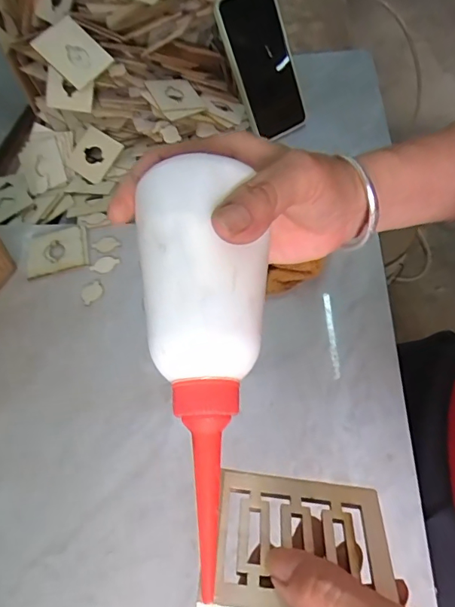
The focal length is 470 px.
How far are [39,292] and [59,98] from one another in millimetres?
277

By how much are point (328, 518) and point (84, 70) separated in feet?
1.924

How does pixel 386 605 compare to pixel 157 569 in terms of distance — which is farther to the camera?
pixel 157 569

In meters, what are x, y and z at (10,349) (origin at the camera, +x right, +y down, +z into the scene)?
(-0.204, 0.043, 0.435)

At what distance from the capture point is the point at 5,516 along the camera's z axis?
0.344 metres

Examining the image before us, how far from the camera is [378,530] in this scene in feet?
0.708

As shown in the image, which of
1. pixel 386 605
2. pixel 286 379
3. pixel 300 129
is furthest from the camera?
pixel 300 129

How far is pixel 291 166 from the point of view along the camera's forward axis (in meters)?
0.213

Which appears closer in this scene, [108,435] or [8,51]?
[108,435]

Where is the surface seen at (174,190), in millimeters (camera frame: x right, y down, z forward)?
(-23, -49, 203)

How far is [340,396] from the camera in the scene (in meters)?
0.377

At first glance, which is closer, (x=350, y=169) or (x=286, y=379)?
(x=350, y=169)

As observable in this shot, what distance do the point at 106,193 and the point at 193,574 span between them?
17.38 inches

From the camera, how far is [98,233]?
20.82 inches

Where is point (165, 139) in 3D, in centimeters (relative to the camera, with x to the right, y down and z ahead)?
(-8.1, -21.5, 60.7)

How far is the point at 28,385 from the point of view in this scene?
0.412 meters

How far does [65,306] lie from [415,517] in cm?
35.4

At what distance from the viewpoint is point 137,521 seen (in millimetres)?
333

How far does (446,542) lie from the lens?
12.12 inches

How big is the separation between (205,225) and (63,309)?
0.309 metres

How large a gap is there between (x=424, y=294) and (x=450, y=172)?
3.526 feet

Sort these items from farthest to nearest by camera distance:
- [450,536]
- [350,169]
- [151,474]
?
[151,474]
[450,536]
[350,169]

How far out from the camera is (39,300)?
47.5cm
